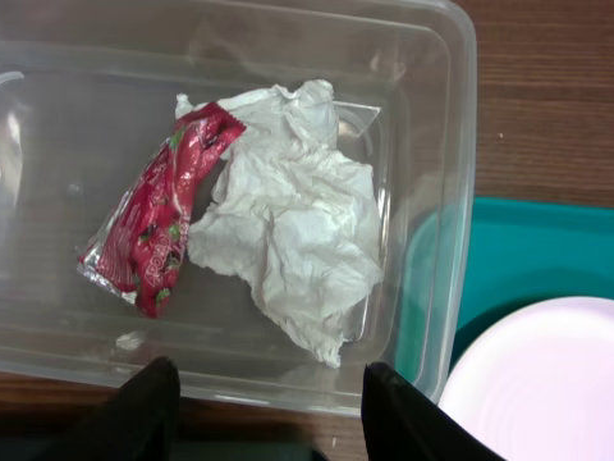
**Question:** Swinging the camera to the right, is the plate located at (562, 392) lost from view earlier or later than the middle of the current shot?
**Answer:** later

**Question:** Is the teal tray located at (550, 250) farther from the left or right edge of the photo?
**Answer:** left

